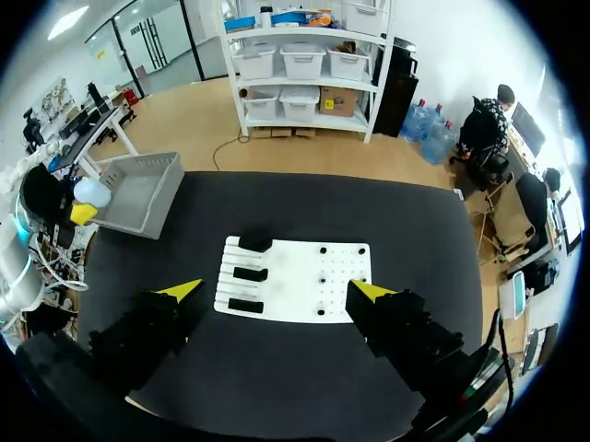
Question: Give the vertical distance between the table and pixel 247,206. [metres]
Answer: Its height is 0.000 m.

